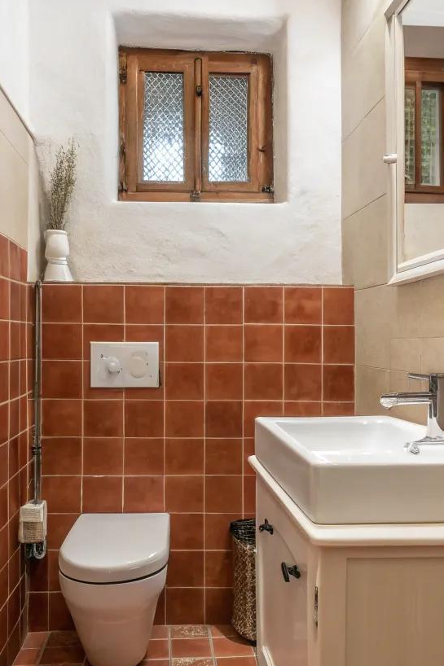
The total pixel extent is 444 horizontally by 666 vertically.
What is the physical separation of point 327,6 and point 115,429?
189cm

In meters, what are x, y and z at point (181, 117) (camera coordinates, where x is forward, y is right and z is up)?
(2.55, -0.18, 0.92)

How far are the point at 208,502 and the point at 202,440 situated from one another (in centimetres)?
25

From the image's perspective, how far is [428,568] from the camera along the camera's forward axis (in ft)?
3.31

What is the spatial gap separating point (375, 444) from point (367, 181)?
963 mm

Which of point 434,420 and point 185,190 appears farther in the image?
point 185,190

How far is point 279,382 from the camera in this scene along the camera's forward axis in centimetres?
229

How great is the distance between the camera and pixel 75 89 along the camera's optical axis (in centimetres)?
235

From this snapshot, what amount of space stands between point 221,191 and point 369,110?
71 cm

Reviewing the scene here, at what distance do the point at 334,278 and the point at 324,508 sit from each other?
1475 mm

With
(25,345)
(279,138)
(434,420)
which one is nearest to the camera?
(434,420)

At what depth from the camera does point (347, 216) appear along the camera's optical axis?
2.32 m

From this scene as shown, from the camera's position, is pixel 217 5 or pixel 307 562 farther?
pixel 217 5

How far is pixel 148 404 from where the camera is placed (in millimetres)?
2252

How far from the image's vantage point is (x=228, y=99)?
2565mm

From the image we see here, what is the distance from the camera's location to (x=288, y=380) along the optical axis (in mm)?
2297

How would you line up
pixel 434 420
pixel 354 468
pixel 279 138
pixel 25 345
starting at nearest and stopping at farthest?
pixel 354 468 < pixel 434 420 < pixel 25 345 < pixel 279 138

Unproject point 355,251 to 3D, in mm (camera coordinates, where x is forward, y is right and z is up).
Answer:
(2234, 503, 302)

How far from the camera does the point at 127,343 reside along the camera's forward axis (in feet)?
7.39

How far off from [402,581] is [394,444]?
590 mm

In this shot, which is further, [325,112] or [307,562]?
[325,112]

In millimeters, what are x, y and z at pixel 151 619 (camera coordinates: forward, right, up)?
(1844, -230, -931)

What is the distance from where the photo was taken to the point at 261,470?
4.97 ft
